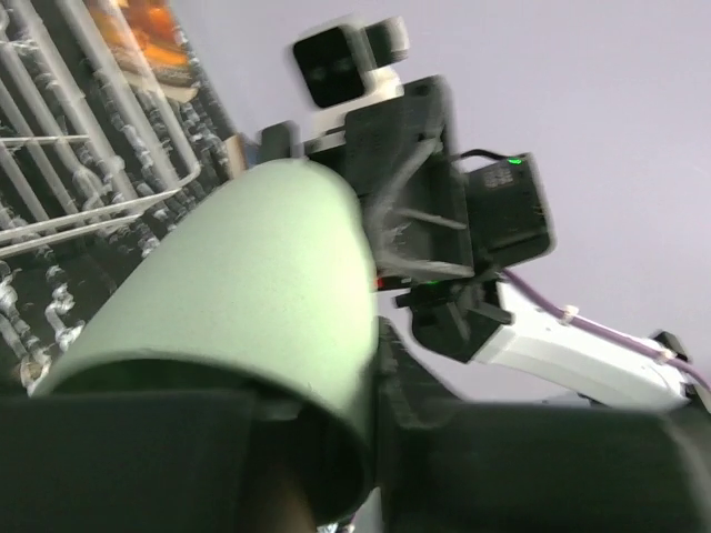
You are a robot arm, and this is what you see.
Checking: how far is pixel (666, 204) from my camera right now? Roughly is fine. 61 cm
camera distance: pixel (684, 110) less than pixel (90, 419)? no
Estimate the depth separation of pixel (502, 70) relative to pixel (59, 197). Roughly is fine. 22 cm
